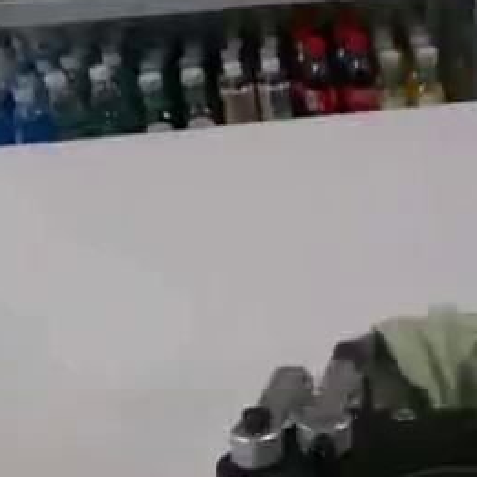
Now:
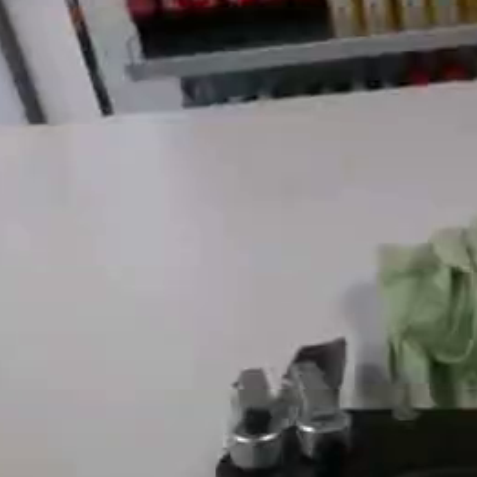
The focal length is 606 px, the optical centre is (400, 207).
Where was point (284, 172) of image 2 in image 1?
[160, 358]
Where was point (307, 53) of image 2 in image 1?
[164, 3]
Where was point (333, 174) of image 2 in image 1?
[261, 367]
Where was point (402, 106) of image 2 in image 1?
[346, 165]
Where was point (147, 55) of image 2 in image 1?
out of view
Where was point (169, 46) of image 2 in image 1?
out of view
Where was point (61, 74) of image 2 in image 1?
out of view
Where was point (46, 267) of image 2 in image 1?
out of view
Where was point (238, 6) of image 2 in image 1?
out of view
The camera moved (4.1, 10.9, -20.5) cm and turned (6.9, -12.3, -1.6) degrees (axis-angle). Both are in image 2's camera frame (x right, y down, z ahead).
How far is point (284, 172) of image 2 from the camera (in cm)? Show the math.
Same point in image 1: (160, 358)
Lens distortion: small
Corrected for the turn = (160, 358) rotated by (-6.9, 12.3, 1.6) degrees = (290, 422)
Parallax in y = 422 − 172 = 250 px
Pixels from centre = 422 − 207 = 215 px
Depth = (focal length × move down − pixels from centre × move ahead) / parallax = (606 × 10.9 − 215 × (-20.5)) / 250 = (6605.4 − (-4407.5)) / 250 = 11012.9 / 250 = 44.1 cm
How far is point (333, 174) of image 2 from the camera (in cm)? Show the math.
Same point in image 1: (261, 367)
Lens distortion: small
Corrected for the turn = (261, 367) rotated by (-6.9, 12.3, 1.6) degrees = (385, 441)
Parallax in y = 441 − 174 = 267 px
Pixels from centre = 441 − 207 = 234 px
Depth = (focal length × move down − pixels from centre × move ahead) / parallax = (606 × 10.9 − 234 × (-20.5)) / 267 = (6605.4 − (-4797)) / 267 = 11402.4 / 267 = 42.7 cm
